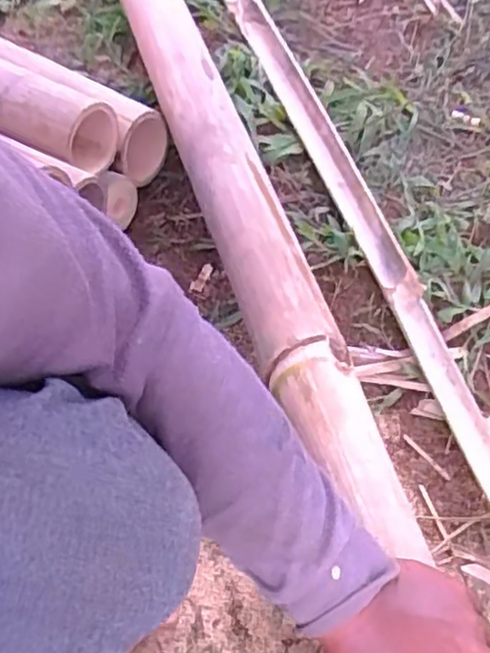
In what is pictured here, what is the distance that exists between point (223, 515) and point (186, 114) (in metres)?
0.499

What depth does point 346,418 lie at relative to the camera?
47.3 centimetres

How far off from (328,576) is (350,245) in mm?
456

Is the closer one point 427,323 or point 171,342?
point 171,342

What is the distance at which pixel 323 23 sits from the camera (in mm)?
927

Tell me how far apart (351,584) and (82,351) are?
0.199 meters

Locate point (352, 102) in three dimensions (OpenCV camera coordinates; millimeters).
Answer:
(133, -262, 850)

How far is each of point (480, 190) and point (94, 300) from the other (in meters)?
0.631

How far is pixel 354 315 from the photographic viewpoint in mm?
702

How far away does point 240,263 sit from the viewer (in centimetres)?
58.7

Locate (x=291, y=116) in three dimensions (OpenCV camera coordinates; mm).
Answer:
(56, -239, 824)

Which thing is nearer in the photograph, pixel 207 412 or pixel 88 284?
pixel 88 284

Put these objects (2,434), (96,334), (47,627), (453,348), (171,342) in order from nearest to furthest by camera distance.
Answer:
(47,627) < (2,434) < (96,334) < (171,342) < (453,348)

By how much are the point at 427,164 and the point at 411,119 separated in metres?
0.061

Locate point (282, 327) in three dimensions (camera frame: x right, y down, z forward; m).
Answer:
(0.031, 0.005, 0.525)

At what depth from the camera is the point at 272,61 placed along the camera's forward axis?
34.48 inches

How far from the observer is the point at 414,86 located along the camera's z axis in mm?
876

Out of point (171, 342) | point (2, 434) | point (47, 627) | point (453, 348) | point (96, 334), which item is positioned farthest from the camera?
point (453, 348)

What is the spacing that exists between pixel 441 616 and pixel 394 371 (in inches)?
13.17

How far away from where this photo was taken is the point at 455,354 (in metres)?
0.664

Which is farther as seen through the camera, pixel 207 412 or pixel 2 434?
pixel 207 412

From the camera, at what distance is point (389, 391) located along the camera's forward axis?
2.138 feet

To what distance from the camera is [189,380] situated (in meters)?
0.297
